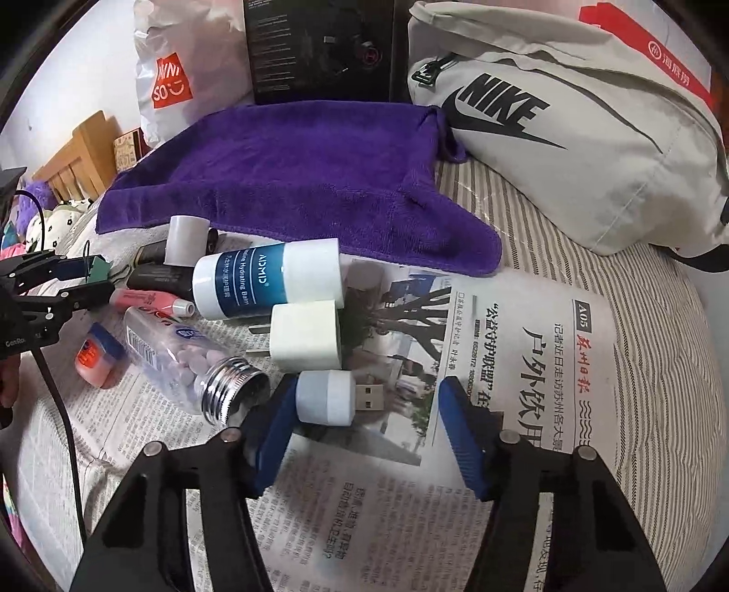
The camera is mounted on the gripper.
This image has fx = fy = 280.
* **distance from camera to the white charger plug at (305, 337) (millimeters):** 111
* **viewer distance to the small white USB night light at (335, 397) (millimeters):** 102
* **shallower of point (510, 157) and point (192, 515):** point (192, 515)
